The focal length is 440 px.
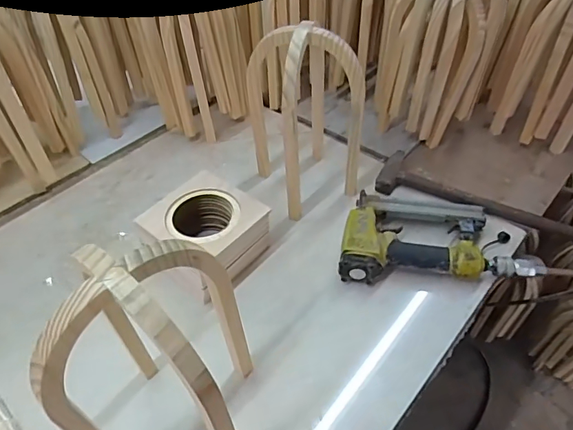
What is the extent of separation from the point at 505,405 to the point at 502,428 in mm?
67

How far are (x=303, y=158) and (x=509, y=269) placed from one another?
0.354 m

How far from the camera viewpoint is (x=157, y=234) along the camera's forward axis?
54.4cm

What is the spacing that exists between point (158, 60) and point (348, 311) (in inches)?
19.02

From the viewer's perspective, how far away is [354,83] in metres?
0.538

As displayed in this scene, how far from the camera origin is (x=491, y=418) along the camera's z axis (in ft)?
3.595

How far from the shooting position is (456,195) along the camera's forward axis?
64.5 cm

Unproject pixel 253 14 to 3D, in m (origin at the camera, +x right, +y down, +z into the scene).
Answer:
(-0.057, -0.342, 0.746)

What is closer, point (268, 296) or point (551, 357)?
point (268, 296)

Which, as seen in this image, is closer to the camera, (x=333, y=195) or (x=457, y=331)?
(x=457, y=331)

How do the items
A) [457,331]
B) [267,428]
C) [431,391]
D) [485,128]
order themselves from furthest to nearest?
[431,391]
[485,128]
[457,331]
[267,428]

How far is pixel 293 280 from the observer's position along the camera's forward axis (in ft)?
1.851

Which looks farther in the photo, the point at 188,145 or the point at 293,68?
the point at 188,145

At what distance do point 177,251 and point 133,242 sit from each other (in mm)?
348

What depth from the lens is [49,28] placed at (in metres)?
0.643

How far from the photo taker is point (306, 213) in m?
0.653

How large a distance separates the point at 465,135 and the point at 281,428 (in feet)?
1.967

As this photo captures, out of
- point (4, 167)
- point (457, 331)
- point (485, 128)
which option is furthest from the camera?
point (485, 128)

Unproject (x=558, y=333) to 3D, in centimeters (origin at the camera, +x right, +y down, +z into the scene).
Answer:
(66.4, 28.8, 106.3)

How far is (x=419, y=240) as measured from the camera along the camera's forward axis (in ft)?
1.966

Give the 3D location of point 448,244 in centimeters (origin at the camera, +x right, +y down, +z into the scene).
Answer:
(21.6, 4.0, 58.2)

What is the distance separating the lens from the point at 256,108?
0.622 meters

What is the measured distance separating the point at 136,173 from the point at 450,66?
0.524 metres
